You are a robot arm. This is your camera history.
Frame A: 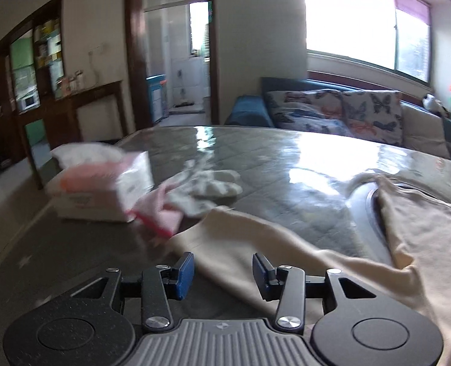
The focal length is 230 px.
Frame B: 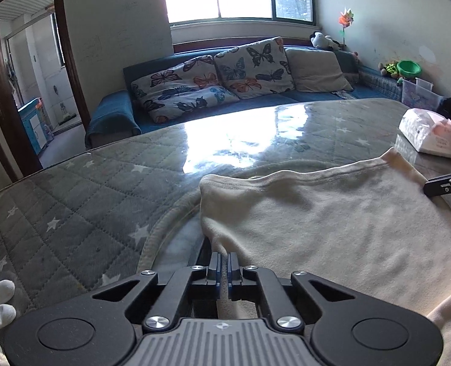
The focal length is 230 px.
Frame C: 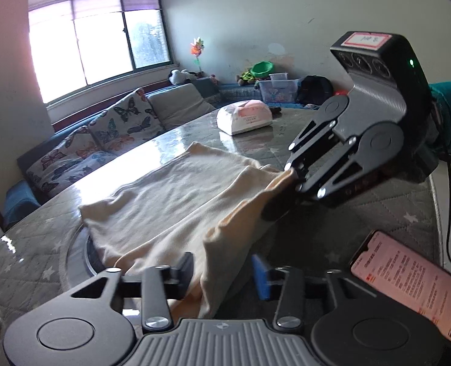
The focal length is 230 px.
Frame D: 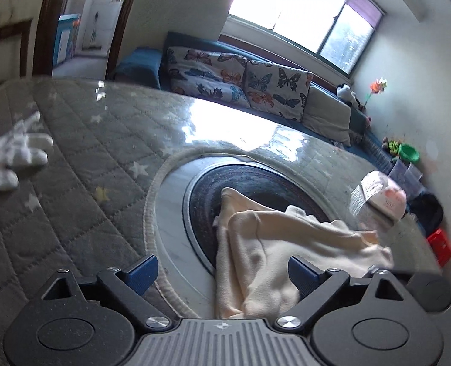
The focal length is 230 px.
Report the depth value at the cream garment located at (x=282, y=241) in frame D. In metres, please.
0.238 m
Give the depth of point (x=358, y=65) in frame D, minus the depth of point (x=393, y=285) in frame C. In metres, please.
2.435 m
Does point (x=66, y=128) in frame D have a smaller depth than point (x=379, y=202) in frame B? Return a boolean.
false
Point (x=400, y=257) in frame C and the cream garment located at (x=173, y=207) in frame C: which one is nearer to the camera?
point (x=400, y=257) in frame C
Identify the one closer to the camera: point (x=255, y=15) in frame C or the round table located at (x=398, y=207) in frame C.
the round table located at (x=398, y=207) in frame C
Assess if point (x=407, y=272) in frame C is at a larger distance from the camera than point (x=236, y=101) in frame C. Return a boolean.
false
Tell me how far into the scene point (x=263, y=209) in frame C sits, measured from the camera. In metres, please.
0.193 m
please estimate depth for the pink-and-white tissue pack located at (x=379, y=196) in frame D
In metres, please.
0.431 m
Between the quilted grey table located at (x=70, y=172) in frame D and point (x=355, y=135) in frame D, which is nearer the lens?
the quilted grey table located at (x=70, y=172) in frame D
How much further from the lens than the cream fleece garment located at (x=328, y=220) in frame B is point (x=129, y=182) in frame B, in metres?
0.079 m
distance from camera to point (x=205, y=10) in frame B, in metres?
1.992 m
